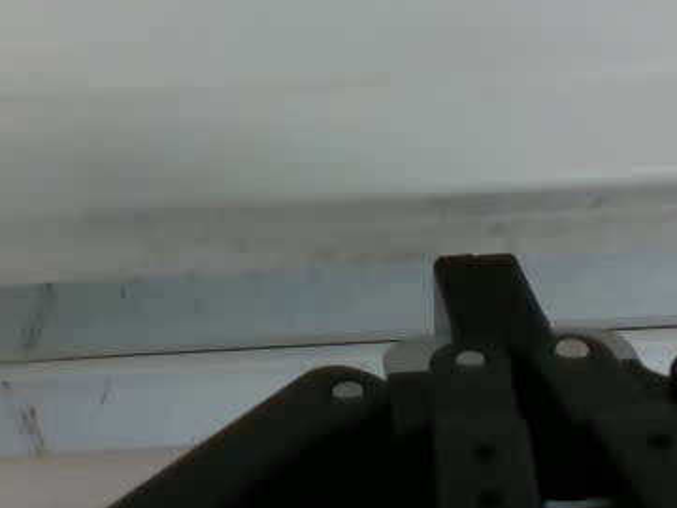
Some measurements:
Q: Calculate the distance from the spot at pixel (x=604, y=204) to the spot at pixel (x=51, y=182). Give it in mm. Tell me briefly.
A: Close to 103 millimetres.
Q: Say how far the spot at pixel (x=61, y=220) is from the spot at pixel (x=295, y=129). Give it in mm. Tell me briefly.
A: Around 46 millimetres.
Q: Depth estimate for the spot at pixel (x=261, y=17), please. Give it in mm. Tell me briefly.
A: 214 millimetres or so.
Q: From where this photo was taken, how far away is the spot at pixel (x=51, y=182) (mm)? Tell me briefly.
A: Maybe 209 millimetres.
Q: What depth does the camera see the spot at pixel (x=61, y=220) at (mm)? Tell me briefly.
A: Around 209 millimetres.
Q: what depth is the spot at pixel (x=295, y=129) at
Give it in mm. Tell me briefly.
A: About 210 millimetres from the camera.
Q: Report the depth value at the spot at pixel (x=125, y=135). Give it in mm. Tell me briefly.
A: Maybe 210 millimetres.
